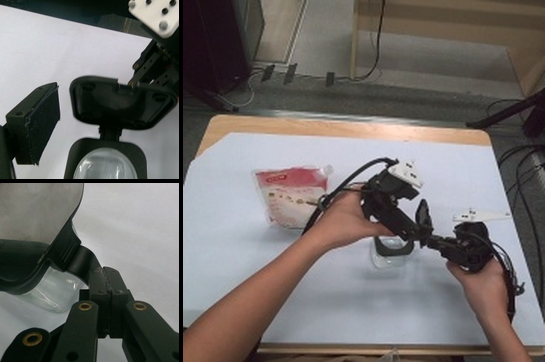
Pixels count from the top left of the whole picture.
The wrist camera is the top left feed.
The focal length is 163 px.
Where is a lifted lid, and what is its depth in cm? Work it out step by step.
Position in the image: (121, 100)
Opposite edges: (71, 97), (168, 111)
Size in pixels = √((168 - 71)² + (111 - 97)²) = 98 px
True size ≈ 6.8 cm
Distance from the camera = focal length × true size / size in pixels = 163 × 6.8 / 98 = 11.3 cm
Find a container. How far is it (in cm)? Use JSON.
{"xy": [104, 164], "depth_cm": 14.5}
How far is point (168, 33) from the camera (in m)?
0.11
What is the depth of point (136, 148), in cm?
15.4
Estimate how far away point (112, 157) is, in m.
0.15
